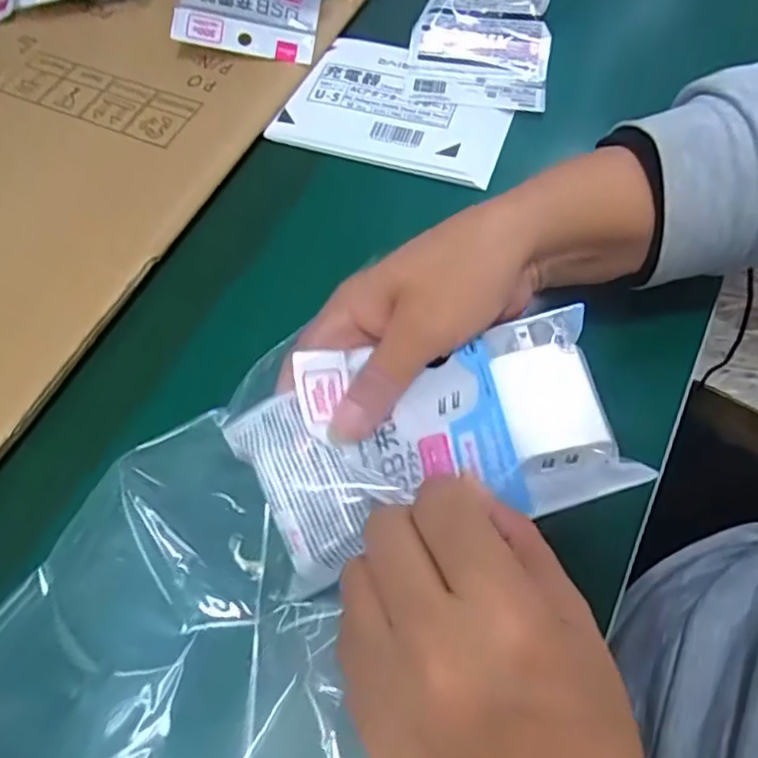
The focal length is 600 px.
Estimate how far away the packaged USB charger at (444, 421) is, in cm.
25.4
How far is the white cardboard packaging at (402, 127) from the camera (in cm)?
41.5
